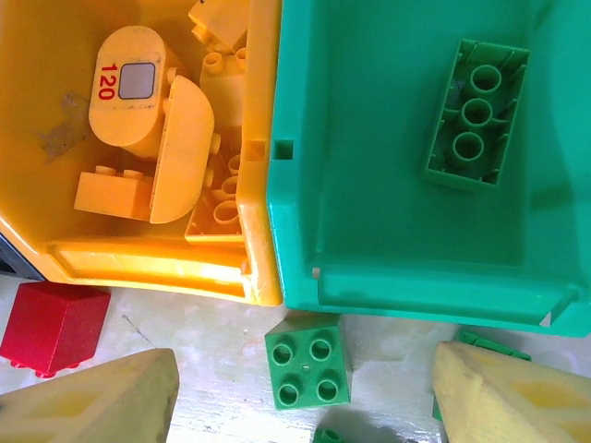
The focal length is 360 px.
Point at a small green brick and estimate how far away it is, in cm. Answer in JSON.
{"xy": [307, 348], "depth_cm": 14.9}
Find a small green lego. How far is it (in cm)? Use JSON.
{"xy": [476, 117], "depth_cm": 16.5}
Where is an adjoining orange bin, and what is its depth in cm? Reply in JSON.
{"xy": [52, 41], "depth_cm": 16.1}
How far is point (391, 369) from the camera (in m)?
0.178
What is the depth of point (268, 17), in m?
0.122
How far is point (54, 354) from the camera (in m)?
0.177
